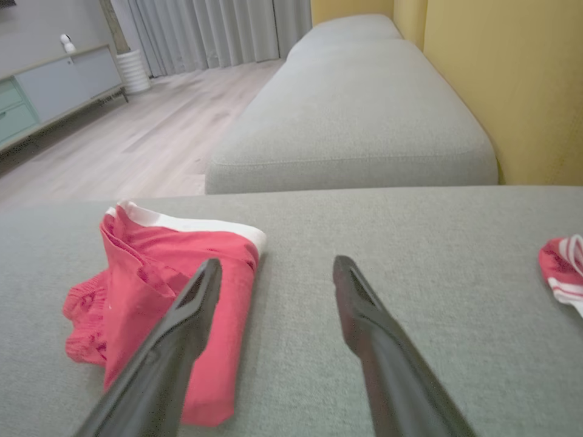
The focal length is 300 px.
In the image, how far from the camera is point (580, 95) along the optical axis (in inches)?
15.94

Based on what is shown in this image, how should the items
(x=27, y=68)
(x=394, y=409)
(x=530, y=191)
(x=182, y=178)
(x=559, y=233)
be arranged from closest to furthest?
(x=394, y=409), (x=559, y=233), (x=530, y=191), (x=182, y=178), (x=27, y=68)

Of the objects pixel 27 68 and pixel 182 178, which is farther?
pixel 27 68

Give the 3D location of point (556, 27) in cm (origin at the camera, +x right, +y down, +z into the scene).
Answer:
(36.5, -26.3, 43.2)

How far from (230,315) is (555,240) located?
0.849 ft

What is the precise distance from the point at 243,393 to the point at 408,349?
157 millimetres

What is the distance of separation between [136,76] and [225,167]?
10.375 ft

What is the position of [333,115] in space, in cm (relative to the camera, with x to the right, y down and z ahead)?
(8.8, -21.6, 65.6)

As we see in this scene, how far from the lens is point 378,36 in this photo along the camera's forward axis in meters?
1.482

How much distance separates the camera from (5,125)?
5.820ft

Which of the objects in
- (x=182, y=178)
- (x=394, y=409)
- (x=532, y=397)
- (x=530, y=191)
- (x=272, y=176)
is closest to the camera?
(x=394, y=409)

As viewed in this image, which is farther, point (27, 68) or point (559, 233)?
point (27, 68)

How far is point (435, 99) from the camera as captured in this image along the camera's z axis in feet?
2.249

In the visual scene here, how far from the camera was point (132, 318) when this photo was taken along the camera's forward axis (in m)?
0.188

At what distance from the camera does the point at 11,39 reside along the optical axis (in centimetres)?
207.1

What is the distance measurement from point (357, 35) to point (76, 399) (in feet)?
5.727

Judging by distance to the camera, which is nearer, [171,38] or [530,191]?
[530,191]

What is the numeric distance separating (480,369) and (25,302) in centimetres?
41.1

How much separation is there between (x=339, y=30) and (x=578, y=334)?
76.05 inches

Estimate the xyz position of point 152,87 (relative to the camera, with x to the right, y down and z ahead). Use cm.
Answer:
(-154.2, -144.6, 331.2)

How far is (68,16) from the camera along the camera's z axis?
2.532 m

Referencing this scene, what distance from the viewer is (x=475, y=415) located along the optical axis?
167 mm

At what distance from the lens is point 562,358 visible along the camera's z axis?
0.188 metres
